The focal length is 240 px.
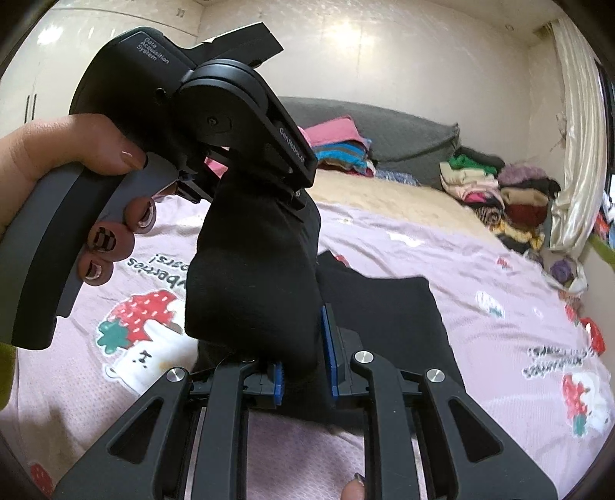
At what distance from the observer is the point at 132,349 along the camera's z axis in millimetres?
174

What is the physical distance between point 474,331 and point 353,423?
0.224 metres

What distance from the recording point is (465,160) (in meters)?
1.283

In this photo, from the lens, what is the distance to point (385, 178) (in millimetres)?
1643

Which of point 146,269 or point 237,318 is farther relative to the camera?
point 146,269

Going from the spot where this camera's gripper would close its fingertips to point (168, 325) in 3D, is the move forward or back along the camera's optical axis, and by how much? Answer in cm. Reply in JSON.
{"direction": "forward", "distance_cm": 8.6}

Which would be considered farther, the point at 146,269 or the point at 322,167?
the point at 322,167

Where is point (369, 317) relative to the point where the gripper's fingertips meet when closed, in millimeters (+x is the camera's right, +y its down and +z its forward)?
(70, 36, 120)

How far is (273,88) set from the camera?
194.7 centimetres

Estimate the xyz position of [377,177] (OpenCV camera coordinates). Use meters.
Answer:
(0.537, -0.564, 1.646)

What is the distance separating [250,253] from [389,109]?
7.414 ft

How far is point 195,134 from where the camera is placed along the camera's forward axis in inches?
3.29

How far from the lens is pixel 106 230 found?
0.227ft

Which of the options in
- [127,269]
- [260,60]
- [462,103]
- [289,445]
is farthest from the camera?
[462,103]

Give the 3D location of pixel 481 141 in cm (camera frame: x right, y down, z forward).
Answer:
(166.6, -104.7, 158.0)

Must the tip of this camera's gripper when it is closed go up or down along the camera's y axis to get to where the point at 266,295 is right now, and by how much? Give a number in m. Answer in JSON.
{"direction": "up", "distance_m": 0.020}

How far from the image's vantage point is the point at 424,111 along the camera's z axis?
1.680 m

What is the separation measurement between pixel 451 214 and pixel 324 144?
100.8cm

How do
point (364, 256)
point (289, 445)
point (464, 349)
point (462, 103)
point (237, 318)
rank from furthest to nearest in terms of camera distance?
point (462, 103)
point (364, 256)
point (464, 349)
point (289, 445)
point (237, 318)

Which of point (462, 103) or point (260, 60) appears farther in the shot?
point (462, 103)

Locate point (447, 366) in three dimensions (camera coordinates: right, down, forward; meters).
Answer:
(0.134, 0.108, 0.175)

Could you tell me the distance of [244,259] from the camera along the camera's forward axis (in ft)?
0.306

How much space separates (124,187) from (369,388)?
118 mm

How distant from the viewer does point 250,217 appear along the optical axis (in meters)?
0.105

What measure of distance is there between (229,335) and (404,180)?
186.7cm

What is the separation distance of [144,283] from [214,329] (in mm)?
266

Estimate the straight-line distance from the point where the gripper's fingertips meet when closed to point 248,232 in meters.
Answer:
0.059
